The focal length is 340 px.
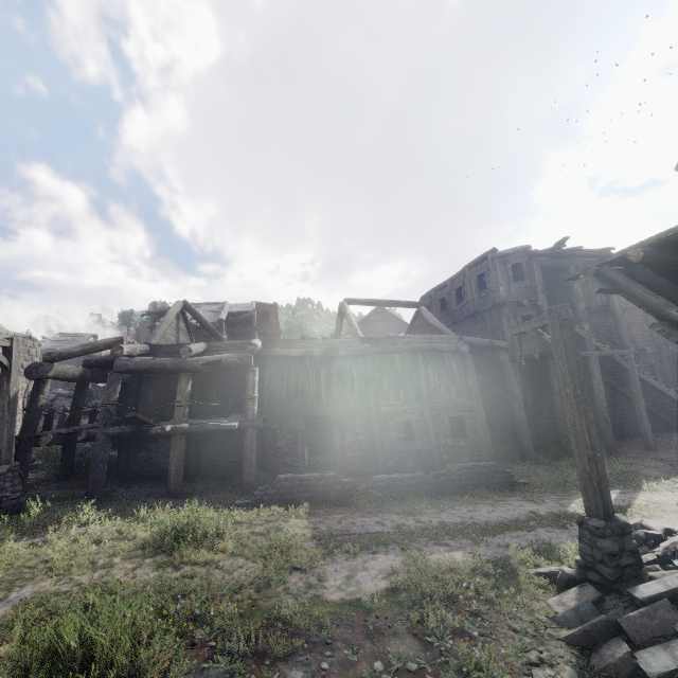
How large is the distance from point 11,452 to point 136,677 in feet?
29.5

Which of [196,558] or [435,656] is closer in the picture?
[435,656]

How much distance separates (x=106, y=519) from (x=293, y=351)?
830 centimetres

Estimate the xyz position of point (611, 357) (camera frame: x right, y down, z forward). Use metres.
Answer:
(14.23, 0.97, 17.69)

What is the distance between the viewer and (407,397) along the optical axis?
15.0 m

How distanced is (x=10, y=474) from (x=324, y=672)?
10.4m

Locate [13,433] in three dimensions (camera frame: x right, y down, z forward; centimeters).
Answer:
(-929, 270, 966)

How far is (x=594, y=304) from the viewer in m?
20.9

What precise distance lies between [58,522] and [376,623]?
24.8 ft

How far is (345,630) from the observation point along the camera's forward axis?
4711mm

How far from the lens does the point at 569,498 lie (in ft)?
32.6

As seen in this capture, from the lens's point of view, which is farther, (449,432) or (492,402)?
(492,402)

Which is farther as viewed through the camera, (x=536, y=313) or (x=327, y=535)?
(x=536, y=313)

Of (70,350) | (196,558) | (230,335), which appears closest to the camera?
(196,558)

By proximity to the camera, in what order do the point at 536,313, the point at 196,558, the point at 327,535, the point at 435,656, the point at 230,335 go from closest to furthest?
the point at 435,656, the point at 196,558, the point at 327,535, the point at 536,313, the point at 230,335

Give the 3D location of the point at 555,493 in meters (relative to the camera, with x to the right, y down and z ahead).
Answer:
(6.69, 4.76, 10.47)

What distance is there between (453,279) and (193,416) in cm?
1678

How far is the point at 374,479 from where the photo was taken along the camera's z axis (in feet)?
34.9

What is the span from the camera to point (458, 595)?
18.1ft

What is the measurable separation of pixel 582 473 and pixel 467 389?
9.91 m

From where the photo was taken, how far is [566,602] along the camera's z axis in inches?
203

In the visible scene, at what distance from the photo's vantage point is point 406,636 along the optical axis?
461 centimetres

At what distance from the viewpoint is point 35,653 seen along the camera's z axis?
158 inches
